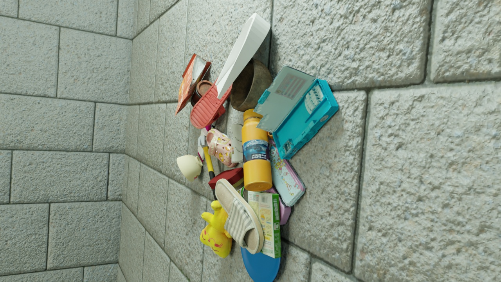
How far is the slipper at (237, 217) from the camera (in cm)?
105.8
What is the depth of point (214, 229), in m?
1.188
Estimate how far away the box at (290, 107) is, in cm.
91.2
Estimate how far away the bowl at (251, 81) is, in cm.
108.2
